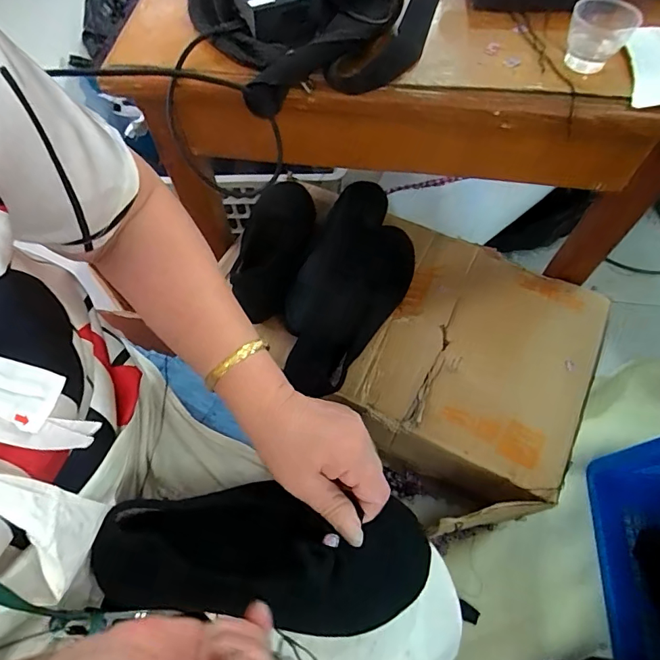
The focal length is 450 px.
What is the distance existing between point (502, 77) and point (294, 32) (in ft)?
0.656

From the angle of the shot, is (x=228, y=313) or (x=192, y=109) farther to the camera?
(x=192, y=109)

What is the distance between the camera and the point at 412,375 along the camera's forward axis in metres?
0.593

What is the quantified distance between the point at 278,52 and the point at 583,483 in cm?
83.0

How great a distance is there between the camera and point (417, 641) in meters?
0.335

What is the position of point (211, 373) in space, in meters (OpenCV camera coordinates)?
(-0.088, 0.033, 0.333)

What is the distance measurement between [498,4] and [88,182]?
45.7 centimetres

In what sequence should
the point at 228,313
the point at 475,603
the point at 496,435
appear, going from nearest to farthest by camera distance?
the point at 228,313 → the point at 496,435 → the point at 475,603

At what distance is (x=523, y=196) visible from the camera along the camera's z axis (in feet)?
2.798

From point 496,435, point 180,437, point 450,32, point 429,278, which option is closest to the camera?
point 180,437

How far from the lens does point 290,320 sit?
0.603 m

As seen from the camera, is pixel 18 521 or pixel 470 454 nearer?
pixel 18 521

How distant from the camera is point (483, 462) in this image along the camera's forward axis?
1.832ft

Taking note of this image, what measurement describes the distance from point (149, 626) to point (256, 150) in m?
0.449

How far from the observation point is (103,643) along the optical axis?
0.840 feet

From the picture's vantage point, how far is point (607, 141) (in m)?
0.432

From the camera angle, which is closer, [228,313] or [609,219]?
[228,313]

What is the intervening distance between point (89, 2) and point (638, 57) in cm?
143.5

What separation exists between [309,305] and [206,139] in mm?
236

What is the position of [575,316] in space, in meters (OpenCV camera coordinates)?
(0.337, -0.019, 0.615)

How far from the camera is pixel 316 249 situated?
2.011ft

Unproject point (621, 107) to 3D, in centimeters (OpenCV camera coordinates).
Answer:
(26.7, -20.5, 41.2)

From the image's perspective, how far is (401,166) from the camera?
0.509 metres
